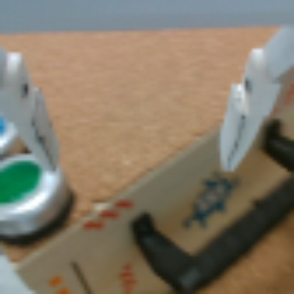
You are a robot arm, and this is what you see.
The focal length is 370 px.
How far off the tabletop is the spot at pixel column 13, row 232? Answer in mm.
~19 mm.
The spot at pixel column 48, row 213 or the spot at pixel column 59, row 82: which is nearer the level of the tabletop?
The spot at pixel column 59, row 82.
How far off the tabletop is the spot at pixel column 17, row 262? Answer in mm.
~0 mm.
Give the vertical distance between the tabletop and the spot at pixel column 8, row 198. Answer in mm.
~35 mm.
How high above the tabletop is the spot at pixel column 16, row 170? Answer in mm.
~37 mm.
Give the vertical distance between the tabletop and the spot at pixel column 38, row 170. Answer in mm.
~37 mm.
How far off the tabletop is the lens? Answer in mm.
~239 mm.
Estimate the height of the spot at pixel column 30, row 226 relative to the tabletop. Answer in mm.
~21 mm.
